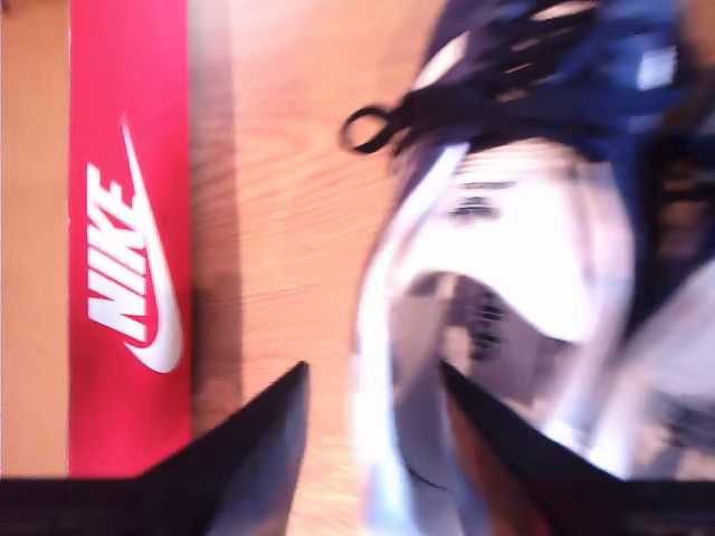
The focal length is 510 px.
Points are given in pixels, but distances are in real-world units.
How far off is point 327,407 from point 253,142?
146mm

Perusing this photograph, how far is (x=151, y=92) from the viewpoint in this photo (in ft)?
0.815

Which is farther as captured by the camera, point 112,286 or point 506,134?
point 112,286

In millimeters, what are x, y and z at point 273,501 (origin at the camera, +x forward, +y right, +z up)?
(99, -18, -45)

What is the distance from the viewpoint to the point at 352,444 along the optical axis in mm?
243

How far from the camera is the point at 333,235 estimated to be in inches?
10.14

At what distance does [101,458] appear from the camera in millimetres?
201

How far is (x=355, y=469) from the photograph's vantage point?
24.1 cm

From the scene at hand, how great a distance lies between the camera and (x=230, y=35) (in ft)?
0.947

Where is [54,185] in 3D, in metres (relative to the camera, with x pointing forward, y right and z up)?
(0.307, -0.186, 0.049)

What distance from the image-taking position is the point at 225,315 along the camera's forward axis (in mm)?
270

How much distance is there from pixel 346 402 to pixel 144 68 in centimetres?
18.8

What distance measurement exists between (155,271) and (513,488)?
0.204 m

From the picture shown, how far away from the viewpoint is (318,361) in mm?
252

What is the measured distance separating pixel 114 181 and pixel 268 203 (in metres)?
0.075

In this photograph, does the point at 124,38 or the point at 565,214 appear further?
the point at 124,38

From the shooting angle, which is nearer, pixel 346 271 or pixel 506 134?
pixel 506 134

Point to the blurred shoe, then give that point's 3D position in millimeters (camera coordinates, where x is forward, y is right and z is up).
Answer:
(525, 223), at (152, 48, 13)
